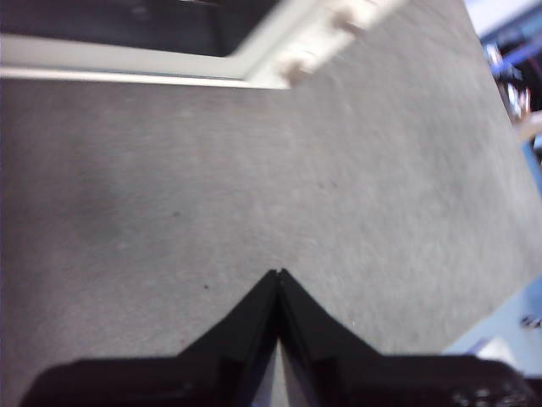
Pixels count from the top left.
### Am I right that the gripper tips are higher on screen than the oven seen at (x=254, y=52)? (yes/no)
no

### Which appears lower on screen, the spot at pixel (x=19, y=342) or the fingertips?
the spot at pixel (x=19, y=342)

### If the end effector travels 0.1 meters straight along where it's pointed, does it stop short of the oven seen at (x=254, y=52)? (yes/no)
yes

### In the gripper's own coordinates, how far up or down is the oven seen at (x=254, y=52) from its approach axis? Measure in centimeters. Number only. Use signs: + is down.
-7.8

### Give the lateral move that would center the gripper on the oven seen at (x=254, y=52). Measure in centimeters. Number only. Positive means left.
2.2

